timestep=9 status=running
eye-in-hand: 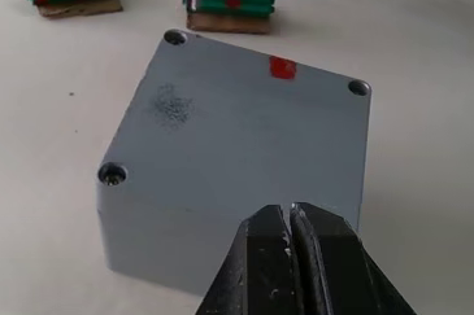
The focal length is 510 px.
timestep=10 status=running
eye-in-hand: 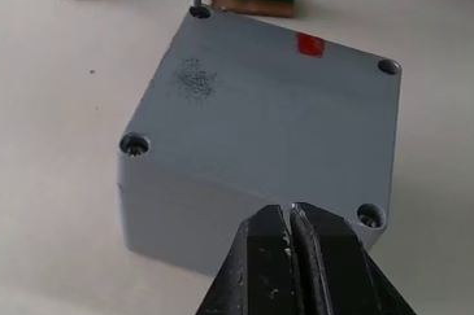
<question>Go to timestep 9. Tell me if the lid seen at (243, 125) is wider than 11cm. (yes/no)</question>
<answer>no</answer>
